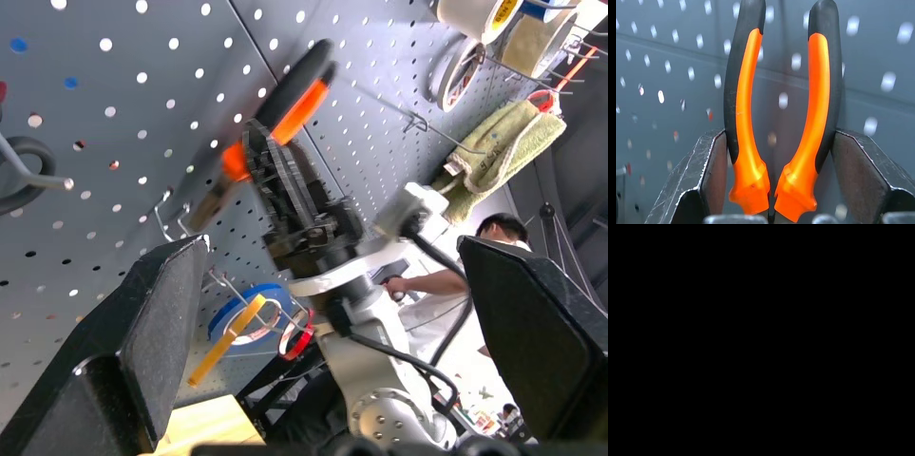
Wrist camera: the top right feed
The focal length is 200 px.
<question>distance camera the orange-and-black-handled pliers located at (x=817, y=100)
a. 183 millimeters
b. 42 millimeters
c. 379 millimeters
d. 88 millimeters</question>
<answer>d. 88 millimeters</answer>
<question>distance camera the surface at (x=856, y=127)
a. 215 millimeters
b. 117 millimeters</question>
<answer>b. 117 millimeters</answer>
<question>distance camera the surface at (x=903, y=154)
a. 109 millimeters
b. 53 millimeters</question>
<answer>a. 109 millimeters</answer>
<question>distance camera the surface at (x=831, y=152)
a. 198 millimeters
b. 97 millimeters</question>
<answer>b. 97 millimeters</answer>
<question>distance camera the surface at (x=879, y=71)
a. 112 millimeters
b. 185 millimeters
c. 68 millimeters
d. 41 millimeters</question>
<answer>a. 112 millimeters</answer>
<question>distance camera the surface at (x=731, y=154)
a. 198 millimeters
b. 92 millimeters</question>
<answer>b. 92 millimeters</answer>
